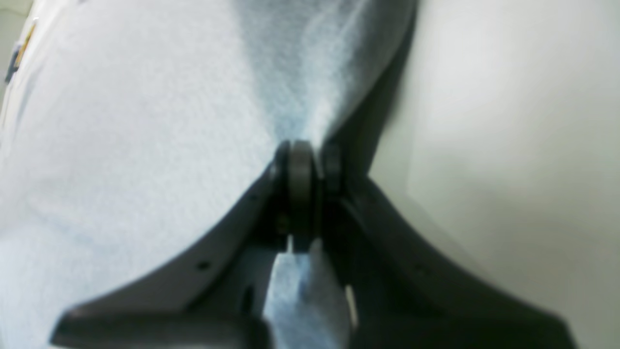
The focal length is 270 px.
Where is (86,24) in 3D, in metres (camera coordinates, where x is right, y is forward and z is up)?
(-0.274, 0.320, 0.184)

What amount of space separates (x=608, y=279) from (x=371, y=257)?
2.65 inches

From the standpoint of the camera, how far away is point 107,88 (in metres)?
0.253

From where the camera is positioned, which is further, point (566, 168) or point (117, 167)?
point (117, 167)

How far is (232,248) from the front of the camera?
63mm

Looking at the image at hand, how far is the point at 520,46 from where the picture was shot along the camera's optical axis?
91 mm

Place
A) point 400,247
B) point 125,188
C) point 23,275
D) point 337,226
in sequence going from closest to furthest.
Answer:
point 400,247 < point 337,226 < point 125,188 < point 23,275

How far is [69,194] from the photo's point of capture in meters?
0.254

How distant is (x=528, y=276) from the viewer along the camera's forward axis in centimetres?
8.0

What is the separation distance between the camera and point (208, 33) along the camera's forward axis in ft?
0.607

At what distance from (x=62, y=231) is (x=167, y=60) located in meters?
0.192

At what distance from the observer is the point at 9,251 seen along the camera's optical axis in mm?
316

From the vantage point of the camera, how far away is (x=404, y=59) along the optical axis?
0.109 m

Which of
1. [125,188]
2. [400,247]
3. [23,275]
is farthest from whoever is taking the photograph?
[23,275]

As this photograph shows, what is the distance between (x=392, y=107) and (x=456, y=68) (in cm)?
2.7

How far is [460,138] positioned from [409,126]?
0.019 meters

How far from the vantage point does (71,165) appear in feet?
0.863

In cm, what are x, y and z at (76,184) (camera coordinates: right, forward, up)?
(-22.1, 24.9, -0.9)

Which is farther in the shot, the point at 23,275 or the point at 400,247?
the point at 23,275

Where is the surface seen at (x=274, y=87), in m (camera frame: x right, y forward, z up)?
(-0.019, 0.137, 0.045)

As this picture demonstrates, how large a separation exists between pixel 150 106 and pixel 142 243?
10.4 centimetres

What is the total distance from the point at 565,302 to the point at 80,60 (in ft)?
1.456

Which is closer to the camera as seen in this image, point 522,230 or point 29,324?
point 522,230
